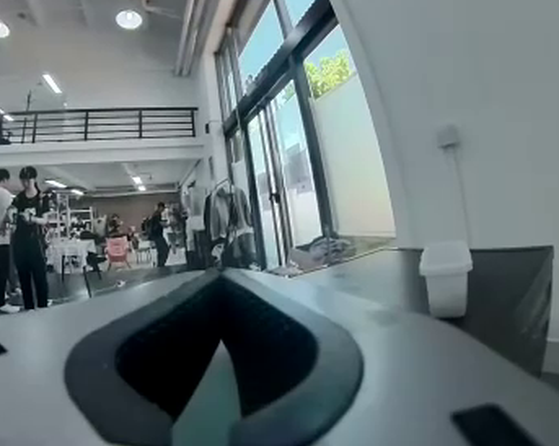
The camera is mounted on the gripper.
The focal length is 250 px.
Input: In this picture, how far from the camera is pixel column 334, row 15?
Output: About 1506 millimeters.
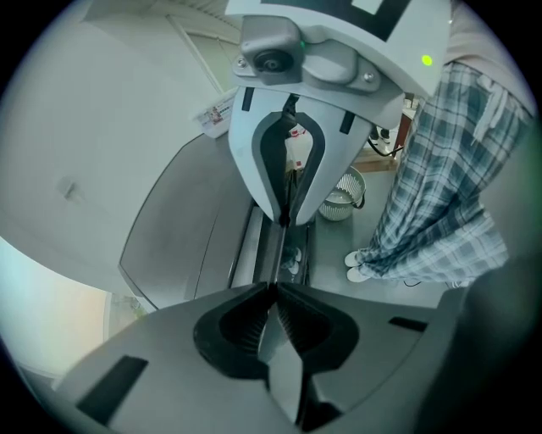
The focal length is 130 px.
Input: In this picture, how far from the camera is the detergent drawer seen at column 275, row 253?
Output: About 130 millimeters.
